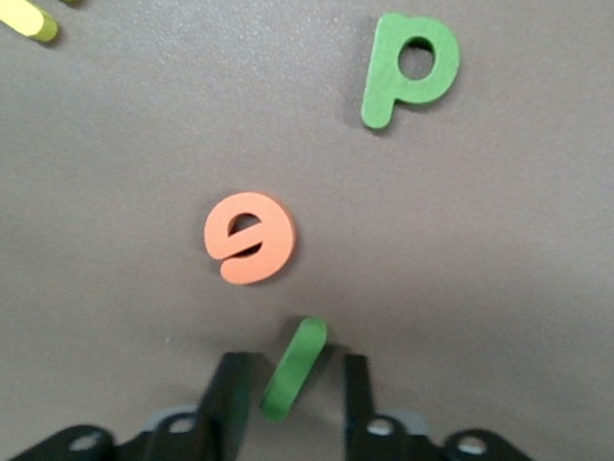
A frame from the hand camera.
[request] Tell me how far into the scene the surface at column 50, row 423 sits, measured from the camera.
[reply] 17.5 centimeters
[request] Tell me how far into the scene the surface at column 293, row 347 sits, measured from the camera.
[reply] 15.8 centimeters
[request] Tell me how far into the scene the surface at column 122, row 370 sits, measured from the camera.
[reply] 17.1 centimeters
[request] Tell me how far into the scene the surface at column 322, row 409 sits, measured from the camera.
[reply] 16.7 centimeters
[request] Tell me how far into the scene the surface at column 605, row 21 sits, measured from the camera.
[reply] 14.5 centimeters
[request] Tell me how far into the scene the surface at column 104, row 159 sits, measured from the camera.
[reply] 16.3 centimeters
